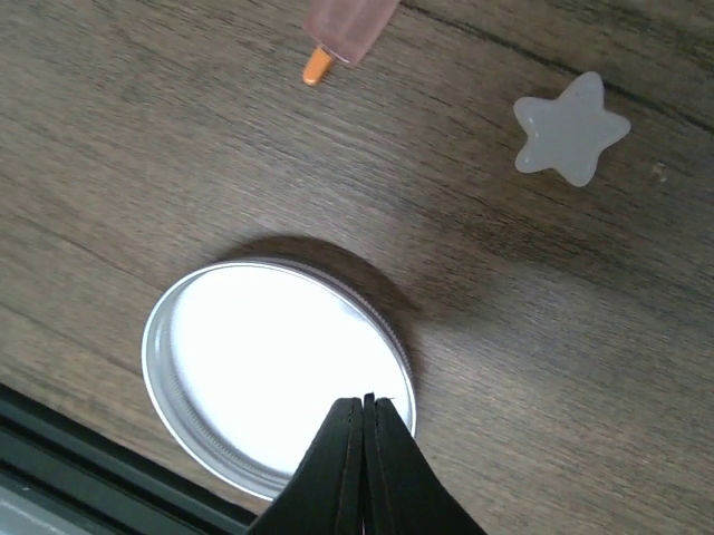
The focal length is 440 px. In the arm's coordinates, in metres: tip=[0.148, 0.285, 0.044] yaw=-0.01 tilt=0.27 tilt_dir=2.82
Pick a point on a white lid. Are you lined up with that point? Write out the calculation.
White lid: at (257, 357)
Spot straight below the gripper: (388, 357)
Error right in the image ≈ -0.041 m
Error up in the image ≈ -0.006 m
Image right, in the arm's axes = (cos(yaw), sin(yaw)) = (cos(-0.01), sin(-0.01)) = (1.000, -0.010)
Image up, in the arm's axes = (-sin(yaw), cos(yaw)) = (0.010, 1.000)
Move = error right × image right + error up × image up = -0.041 × (1.000, -0.010) + (-0.006) × (0.010, 1.000) = (-0.041, -0.006) m
New position = tip + move = (0.148, 0.285) + (-0.041, -0.006) = (0.107, 0.279) m
Length of the move = √((-0.041)² + (-0.006)²) = 0.041 m
Lined up (within 0.02 m)? 0.041 ≥ 0.02, so no
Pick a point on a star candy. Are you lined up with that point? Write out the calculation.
Star candy: at (571, 128)
Spot straight below the gripper: (388, 357)
Error right in the image ≈ 0.036 m
Error up in the image ≈ 0.061 m
Image right, in the arm's axes = (cos(yaw), sin(yaw)) = (cos(-0.01), sin(-0.01)) = (1.000, -0.010)
Image up, in the arm's axes = (-sin(yaw), cos(yaw)) = (0.010, 1.000)
Move = error right × image right + error up × image up = 0.036 × (1.000, -0.010) + 0.061 × (0.010, 1.000) = (0.037, 0.061) m
New position = tip + move = (0.148, 0.285) + (0.037, 0.061) = (0.185, 0.346) m
Length of the move = √(0.037² + 0.061²) = 0.071 m
Lined up (within 0.02 m)? 0.071 ≥ 0.02, so no
